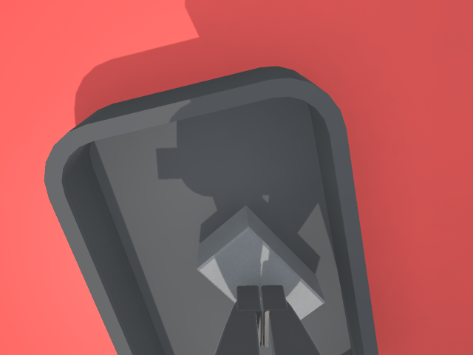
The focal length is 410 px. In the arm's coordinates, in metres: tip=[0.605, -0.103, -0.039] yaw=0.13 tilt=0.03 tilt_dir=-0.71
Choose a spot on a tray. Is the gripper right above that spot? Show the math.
Tray: pixel (196, 186)
Where the gripper would land: (259, 297)
Error right in the picture: about -0.028 m
Error up in the picture: about 0.044 m
Picture right, in the arm's axes = (cos(yaw), sin(yaw)) = (cos(0.13), sin(0.13)) = (0.992, 0.130)
Picture up, in the arm's axes = (-sin(yaw), cos(yaw)) = (-0.130, 0.992)
Move = error right * picture right + error up * picture up = -0.028 * (0.992, 0.130) + 0.044 * (-0.130, 0.992) = (-0.033, 0.040) m
New position = tip + move = (0.605, -0.103) + (-0.033, 0.040) = (0.572, -0.063) m
Distance to move = sqrt((-0.033)^2 + 0.040^2) = 0.052 m
Lined up (within 0.02 m)? 0.052 >= 0.02, so no
